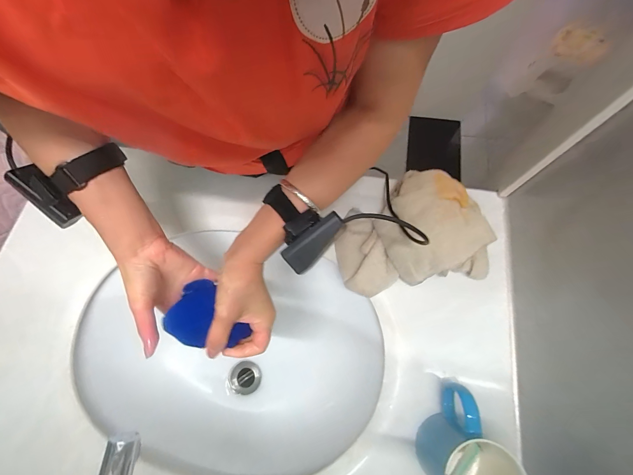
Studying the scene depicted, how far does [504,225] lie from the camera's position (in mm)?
445

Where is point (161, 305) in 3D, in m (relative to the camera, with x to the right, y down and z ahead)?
(-0.192, 0.083, 0.343)

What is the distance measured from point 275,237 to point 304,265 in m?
0.044

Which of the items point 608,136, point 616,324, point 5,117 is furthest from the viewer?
point 608,136

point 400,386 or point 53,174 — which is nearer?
point 53,174

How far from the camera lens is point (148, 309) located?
301mm

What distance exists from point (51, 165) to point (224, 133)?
0.645 ft

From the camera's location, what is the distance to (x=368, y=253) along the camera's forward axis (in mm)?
412

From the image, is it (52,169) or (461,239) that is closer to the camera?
(52,169)

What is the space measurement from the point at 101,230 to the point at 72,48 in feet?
0.706

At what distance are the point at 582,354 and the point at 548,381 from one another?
6.6cm

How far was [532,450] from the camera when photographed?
35.8 cm

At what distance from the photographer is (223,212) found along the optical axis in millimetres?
481

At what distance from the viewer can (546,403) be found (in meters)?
0.368

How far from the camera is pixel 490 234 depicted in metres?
0.397

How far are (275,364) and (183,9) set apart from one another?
1.811 ft

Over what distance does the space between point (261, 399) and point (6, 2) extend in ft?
1.897

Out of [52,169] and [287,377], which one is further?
[287,377]

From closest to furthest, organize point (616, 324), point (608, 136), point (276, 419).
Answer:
point (616, 324), point (608, 136), point (276, 419)

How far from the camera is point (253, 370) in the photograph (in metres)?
0.554

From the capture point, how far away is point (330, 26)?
0.489 ft

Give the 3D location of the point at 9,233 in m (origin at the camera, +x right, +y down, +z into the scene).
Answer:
(-0.554, -0.007, 0.500)

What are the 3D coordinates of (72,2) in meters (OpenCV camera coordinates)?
(-0.113, -0.109, 0.129)
